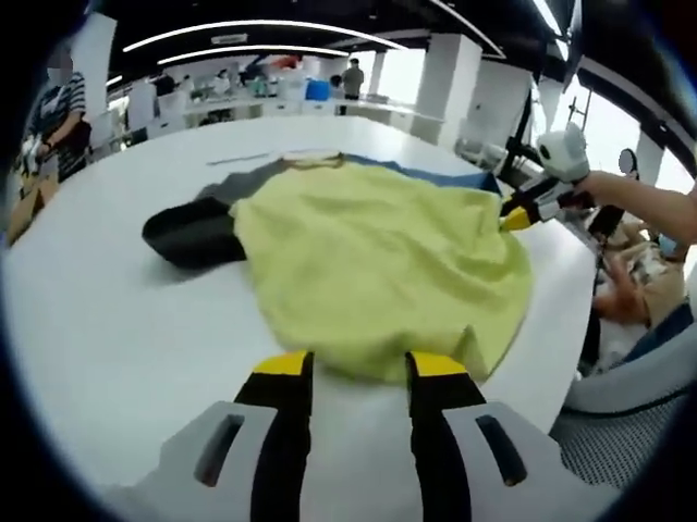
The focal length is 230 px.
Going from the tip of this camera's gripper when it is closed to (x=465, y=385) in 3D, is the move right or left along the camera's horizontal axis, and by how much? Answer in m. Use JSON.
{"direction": "right", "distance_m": 0.044}

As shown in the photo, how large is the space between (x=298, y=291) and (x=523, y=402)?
0.19 metres

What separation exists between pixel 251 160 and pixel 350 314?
38.6 centimetres

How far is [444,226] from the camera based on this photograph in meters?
0.25

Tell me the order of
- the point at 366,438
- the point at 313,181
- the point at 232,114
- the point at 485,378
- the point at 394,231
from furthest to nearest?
the point at 232,114 > the point at 313,181 > the point at 394,231 > the point at 485,378 > the point at 366,438

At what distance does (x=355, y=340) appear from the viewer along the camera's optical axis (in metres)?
0.13

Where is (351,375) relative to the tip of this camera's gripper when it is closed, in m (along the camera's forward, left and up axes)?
(0.002, 0.002, -0.021)

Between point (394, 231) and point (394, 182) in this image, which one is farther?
point (394, 182)

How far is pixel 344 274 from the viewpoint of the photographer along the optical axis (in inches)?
6.88

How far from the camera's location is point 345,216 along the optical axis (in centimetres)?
23.6

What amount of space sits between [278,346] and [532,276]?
0.28 metres

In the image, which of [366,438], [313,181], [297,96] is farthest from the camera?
[297,96]

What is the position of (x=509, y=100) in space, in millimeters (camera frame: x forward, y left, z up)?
(2767, -2718, 2809)

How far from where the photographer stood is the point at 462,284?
19.1cm

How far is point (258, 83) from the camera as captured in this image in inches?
138.98

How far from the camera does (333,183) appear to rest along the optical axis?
32.1 centimetres

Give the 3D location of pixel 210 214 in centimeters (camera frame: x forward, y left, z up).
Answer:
(18.6, 14.1, 4.0)

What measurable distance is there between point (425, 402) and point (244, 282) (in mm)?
156

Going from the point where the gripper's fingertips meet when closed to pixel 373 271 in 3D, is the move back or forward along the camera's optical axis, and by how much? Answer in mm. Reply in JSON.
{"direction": "forward", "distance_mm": 59}

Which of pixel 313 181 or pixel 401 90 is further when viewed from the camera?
pixel 401 90

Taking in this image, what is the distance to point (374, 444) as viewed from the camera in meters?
0.09

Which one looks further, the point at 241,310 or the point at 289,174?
the point at 289,174

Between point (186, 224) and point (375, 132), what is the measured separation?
0.76 m

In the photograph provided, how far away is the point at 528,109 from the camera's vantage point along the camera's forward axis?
0.53 meters

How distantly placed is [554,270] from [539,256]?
0.04 m

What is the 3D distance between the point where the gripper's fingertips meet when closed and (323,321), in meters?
0.03

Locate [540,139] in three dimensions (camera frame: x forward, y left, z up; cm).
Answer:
(22.3, -26.5, 16.9)
